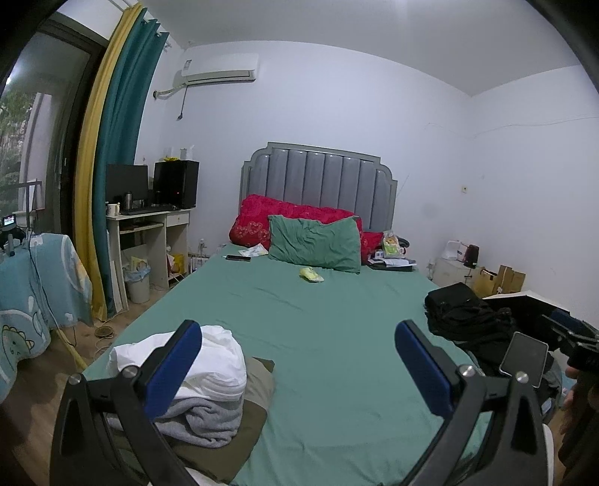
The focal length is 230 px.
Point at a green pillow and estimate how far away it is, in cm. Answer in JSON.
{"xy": [315, 243], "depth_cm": 146.5}
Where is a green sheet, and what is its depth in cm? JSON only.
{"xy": [322, 337], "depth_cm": 71.6}
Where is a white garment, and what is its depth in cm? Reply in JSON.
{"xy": [213, 359], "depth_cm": 32.6}
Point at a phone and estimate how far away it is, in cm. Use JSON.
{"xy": [238, 257], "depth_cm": 143.9}
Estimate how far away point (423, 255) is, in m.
2.210
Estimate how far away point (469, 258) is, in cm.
196.1
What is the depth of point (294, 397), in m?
0.457
